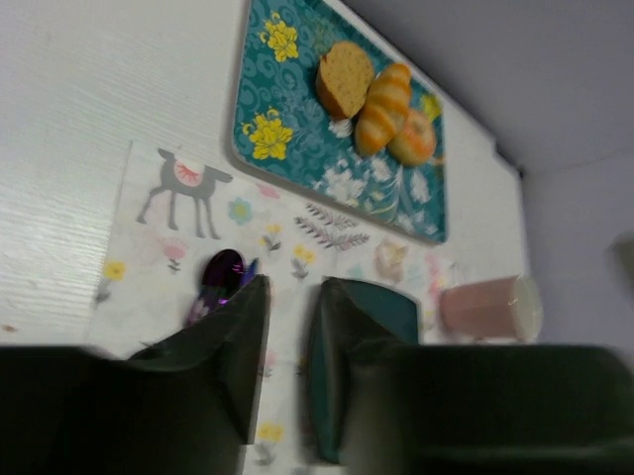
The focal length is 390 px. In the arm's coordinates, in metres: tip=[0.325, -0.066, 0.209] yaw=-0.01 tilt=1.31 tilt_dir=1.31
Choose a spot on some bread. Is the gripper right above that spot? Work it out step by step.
Bread: at (347, 71)
Spot straight below the gripper: (125, 323)
Gap right in the image ≈ 0.199 m
Gap up in the image ≈ 0.317 m
Image right, in the arm's axes = (cos(yaw), sin(yaw)) = (cos(-0.01), sin(-0.01)) = (1.000, -0.010)
Image up, in the arm's axes = (-sin(yaw), cos(yaw)) = (0.010, 1.000)
Move = gap right × image right + gap up × image up = 0.199 × (1.000, -0.010) + 0.317 × (0.010, 1.000) = (0.202, 0.315) m
Goal = tip + move = (0.325, -0.066) + (0.202, 0.315) = (0.527, 0.249) m
Distance to move = √(0.202² + 0.315²) = 0.374 m
Lined up (within 0.02 m)? 0.374 ≥ 0.02, so no
